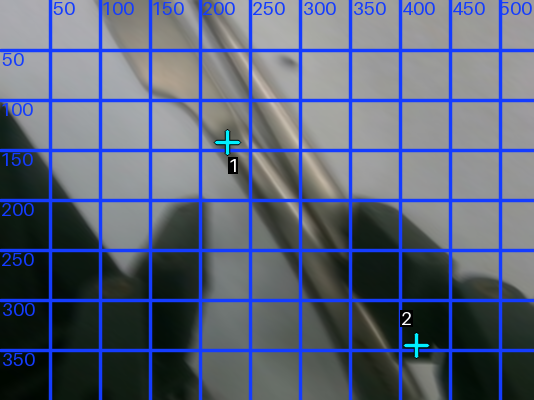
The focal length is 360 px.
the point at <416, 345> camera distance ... 7 centimetres
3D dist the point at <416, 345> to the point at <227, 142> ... 8 centimetres
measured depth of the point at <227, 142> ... 12 centimetres
